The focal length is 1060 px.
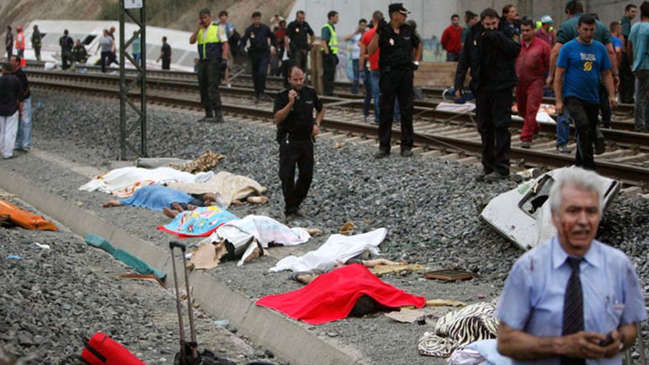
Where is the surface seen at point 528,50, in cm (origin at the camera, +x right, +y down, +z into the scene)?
(296, -192, 1541)

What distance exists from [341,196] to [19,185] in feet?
20.9

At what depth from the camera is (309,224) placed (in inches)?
482

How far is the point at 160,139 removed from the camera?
20.5 m

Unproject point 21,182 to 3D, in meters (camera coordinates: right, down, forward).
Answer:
(-4.89, -0.01, 17.12)

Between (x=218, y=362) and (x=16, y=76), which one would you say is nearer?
(x=218, y=362)

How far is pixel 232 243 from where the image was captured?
10.5m

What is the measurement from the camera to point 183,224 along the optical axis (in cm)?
1207

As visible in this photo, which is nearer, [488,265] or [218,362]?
[218,362]

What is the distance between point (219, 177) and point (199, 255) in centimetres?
395

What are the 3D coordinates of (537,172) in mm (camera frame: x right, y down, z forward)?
(2413, -119, 12055)

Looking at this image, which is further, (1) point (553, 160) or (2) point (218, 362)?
(1) point (553, 160)

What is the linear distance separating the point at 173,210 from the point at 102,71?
27487 mm

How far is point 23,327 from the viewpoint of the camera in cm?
763

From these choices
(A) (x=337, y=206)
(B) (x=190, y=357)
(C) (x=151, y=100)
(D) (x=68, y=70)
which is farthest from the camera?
(D) (x=68, y=70)

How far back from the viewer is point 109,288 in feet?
33.2

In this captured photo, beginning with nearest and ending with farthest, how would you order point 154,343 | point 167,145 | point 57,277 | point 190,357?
point 190,357
point 154,343
point 57,277
point 167,145

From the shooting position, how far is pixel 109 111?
982 inches

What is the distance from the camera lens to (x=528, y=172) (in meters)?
12.5

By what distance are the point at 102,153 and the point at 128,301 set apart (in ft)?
35.9

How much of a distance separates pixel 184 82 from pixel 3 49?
3031 centimetres

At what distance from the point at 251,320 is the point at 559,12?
28.3 m

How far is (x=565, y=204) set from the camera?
3.90 m
